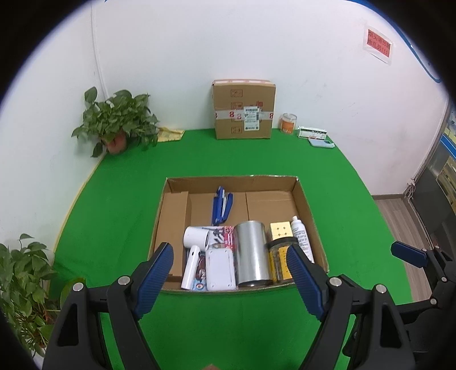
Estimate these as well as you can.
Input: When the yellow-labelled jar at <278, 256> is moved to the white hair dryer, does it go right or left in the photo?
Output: left
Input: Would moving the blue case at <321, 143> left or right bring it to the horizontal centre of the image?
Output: left
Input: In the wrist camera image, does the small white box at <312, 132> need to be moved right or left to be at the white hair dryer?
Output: left
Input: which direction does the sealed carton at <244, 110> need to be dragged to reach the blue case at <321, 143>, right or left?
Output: right
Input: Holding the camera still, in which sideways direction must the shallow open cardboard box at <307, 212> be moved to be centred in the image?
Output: left
